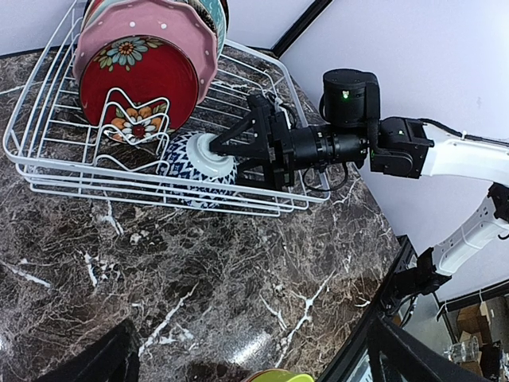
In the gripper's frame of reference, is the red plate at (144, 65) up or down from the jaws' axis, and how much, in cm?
up 10.9 cm
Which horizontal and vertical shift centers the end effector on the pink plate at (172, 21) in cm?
left 10.0 cm; up 16.6 cm
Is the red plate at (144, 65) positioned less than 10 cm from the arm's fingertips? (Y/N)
N
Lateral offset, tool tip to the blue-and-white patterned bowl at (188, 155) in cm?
left 7.8 cm
